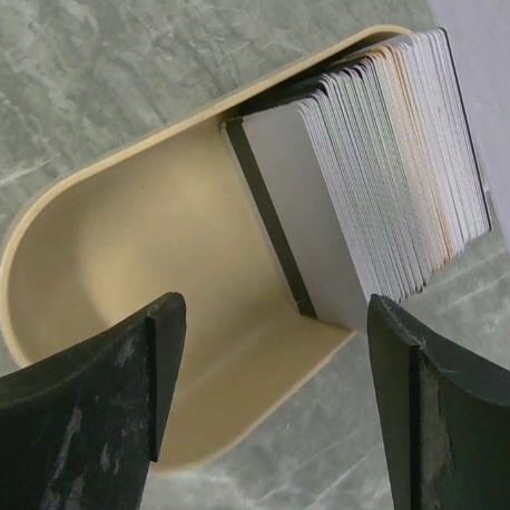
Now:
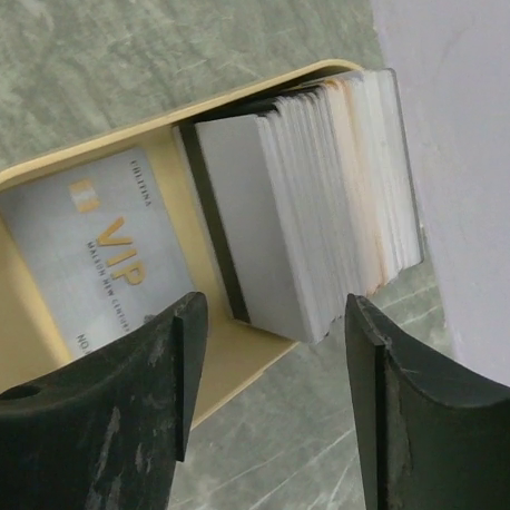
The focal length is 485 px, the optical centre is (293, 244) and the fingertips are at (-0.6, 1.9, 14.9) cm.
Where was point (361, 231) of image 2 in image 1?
[421, 207]
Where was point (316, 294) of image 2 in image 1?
[378, 276]
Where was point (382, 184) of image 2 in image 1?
[441, 153]
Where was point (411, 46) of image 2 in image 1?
out of view
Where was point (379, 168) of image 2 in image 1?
[436, 137]
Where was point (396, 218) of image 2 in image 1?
[459, 188]
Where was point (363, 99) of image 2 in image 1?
[414, 65]
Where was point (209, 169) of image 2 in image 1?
[257, 159]
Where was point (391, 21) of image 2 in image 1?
out of view
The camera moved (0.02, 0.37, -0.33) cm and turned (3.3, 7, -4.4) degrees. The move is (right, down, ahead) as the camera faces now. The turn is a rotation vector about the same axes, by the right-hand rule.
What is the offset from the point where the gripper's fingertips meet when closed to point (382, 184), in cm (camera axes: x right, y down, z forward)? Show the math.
Same point in image 1: (441, 153)
Lens distortion: small
Corrected for the turn = (441, 153) rotated by (-3.3, -7, 4.4) degrees = (383, 193)
Shift in y = 193 − 184 = 9 px, too small to triangulate
Depth by eye ≈ 19.7 cm
Right of the camera = (x − centre x) × depth ÷ focal length = (382 − 293) × 19.7 ÷ 485 = 3.6 cm
Down from the camera = (y − centre y) × depth ÷ focal length = (184 − 244) × 19.7 ÷ 485 = -2.4 cm
Offset = (right, down, depth) − fingertips = (3.6, -2.4, 19.7) − (-0.6, 1.9, 14.9) = (4.2, -4.3, 4.8) cm
Would the fingertips close on that exact spot? no
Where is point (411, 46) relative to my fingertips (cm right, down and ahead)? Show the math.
Same point in image 1: out of view, so can't triangulate
Depth by eye ≈ 26.4 cm
Right of the camera = (x − centre x) × depth ÷ focal length = (411 − 293) × 26.4 ÷ 485 = 6.4 cm
Down from the camera = (y − centre y) × depth ÷ focal length = (46 − 244) × 26.4 ÷ 485 = -10.8 cm
Offset = (right, down, depth) − fingertips = (6.4, -10.8, 26.4) − (-0.6, 1.9, 14.9) = (7.0, -12.7, 11.5) cm
Would the fingertips close on that exact spot? no
